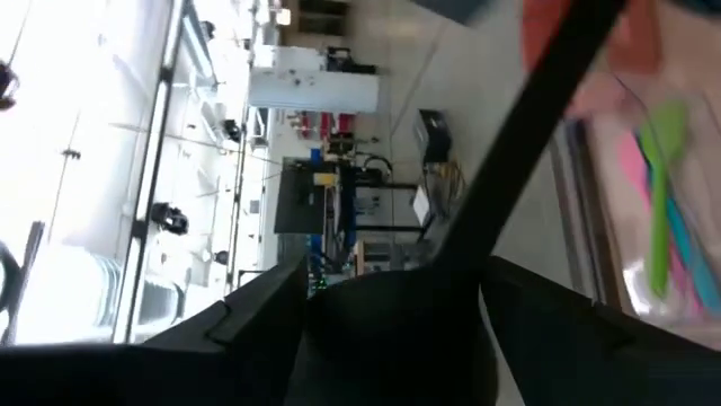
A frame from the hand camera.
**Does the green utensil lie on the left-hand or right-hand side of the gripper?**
right

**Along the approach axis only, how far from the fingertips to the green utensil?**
0.293 m

